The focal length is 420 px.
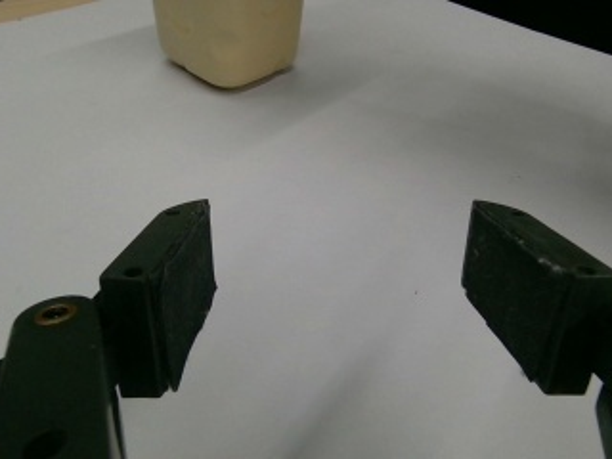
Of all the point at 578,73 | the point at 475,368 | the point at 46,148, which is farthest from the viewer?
the point at 578,73

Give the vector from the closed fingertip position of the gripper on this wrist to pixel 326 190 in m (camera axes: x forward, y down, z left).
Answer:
(0.123, -0.017, -0.004)

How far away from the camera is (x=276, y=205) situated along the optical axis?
0.217 m

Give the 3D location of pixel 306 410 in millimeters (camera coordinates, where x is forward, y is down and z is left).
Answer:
(147, 64, 0)

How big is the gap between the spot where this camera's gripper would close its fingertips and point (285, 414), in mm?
81

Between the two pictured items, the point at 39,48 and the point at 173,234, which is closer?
the point at 173,234

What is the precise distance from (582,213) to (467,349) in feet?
0.439

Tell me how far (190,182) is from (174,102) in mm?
81

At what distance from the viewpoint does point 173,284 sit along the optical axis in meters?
0.078

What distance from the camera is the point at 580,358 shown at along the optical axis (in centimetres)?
7.5

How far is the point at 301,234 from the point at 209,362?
77 millimetres

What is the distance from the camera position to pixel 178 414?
0.466ft

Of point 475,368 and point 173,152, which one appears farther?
point 173,152

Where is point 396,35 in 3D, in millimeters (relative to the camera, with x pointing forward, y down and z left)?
(397, -187, -88)

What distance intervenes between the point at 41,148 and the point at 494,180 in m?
0.263

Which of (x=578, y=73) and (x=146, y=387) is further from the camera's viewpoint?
(x=578, y=73)

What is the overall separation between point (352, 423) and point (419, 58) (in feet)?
1.061

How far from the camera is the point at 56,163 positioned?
0.221m

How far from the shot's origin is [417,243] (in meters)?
0.210

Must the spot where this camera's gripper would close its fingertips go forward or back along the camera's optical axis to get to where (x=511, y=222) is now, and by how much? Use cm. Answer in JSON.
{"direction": "back", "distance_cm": 1.8}

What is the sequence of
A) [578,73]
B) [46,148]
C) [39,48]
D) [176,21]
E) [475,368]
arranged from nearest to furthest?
1. [475,368]
2. [46,148]
3. [176,21]
4. [39,48]
5. [578,73]

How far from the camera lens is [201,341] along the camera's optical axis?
16.1cm

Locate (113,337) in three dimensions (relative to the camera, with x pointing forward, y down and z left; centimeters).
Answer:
(7.2, 1.9, 3.3)

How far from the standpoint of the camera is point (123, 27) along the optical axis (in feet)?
1.122

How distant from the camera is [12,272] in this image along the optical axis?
0.568ft

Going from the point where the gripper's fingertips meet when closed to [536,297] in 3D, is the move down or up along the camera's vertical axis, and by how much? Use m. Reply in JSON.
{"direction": "down", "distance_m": 0.018}

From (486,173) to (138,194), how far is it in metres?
0.205
